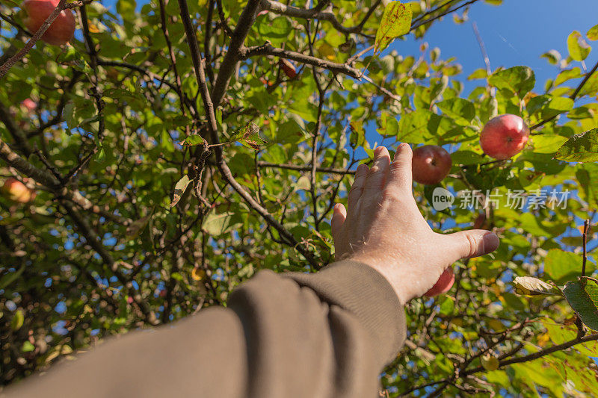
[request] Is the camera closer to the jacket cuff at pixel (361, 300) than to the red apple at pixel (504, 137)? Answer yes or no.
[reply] Yes
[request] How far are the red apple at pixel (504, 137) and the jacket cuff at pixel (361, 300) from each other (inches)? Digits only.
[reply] 15.8
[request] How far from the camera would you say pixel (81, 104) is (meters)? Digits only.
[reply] 0.523
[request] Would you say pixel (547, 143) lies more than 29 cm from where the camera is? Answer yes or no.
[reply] Yes
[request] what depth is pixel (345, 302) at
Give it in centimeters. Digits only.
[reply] 27.4
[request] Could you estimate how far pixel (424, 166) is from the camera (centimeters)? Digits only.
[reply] 57.6
